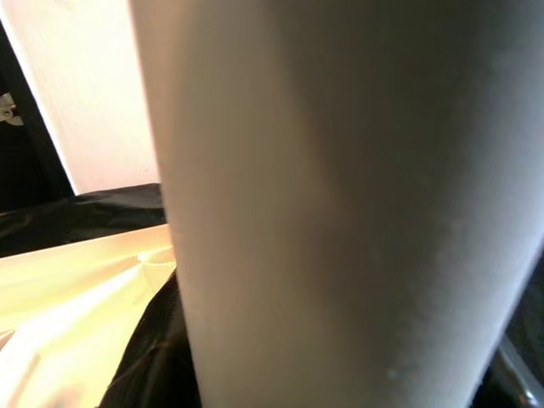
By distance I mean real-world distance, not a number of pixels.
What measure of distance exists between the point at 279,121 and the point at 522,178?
0.143 feet

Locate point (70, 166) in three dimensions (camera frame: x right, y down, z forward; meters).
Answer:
(-0.376, -0.064, 0.632)

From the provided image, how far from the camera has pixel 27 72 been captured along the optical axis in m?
0.587

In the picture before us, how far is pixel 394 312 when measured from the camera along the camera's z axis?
56 mm

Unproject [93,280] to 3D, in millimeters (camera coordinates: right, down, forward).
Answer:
(-160, 72, 305)

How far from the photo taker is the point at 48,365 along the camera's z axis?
24.8 centimetres

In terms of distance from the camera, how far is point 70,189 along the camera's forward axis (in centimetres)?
64.8

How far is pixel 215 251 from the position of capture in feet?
0.209

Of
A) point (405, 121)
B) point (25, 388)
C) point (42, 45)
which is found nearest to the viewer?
point (405, 121)

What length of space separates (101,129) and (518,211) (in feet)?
2.218

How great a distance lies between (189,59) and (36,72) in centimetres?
65.6

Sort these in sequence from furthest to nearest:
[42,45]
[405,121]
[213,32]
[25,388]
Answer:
[42,45], [25,388], [213,32], [405,121]

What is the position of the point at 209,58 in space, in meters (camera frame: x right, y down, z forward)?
(-0.015, -0.034, 0.081)

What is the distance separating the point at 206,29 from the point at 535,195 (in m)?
0.077

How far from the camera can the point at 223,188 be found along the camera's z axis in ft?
0.240

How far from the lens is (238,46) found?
0.066 metres

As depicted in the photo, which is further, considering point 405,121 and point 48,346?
point 48,346

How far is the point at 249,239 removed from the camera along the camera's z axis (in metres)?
0.060

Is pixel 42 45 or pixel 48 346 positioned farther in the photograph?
pixel 42 45

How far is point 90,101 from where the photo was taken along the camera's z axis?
1.993 feet

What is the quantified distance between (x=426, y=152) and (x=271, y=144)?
0.026 m

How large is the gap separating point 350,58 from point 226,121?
0.044 meters
